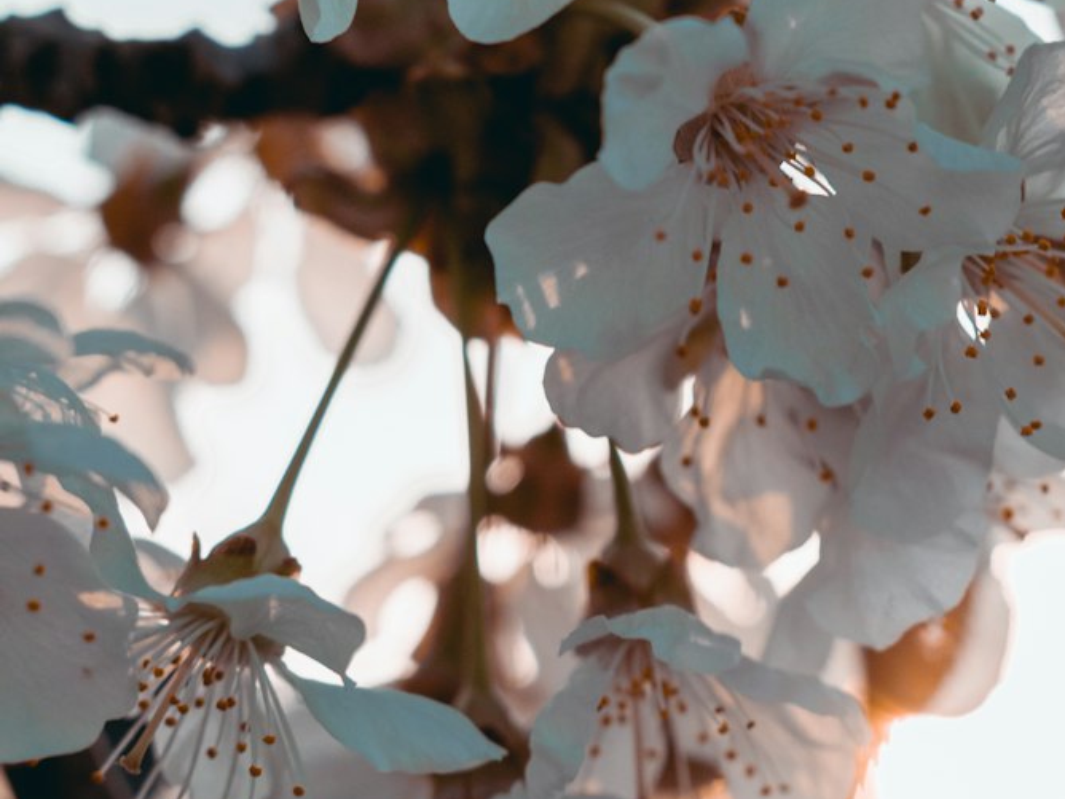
Which is closer to the camera if you compare point (903, 684) and the white flower petal @ (601, 260)?
Answer:
The white flower petal @ (601, 260).
How far from the camera would you say the flower stem @ (474, 528) is? A rough figure will do.
Answer:
Approx. 0.18 m.
Distance, the flower stem @ (474, 528) to the blossom facing camera @ (756, 176)? A rough figure will do.
Answer:
Approx. 0.03 m.
What's the z-distance of point (821, 126) from the camera? A rough figure will do.
Answer:
Approx. 0.17 m.
Length of the straight line joining point (176, 696) and point (700, 196)? A rough figure will do.
Answer:
Approx. 0.05 m.
Find out if the blossom facing camera @ (756, 176) is farther than 0.4 m from the camera
Answer:
No.
How far away does point (700, 196) sit from the point where this was shot? A rough figure will do.
Answer:
Approx. 0.17 m.
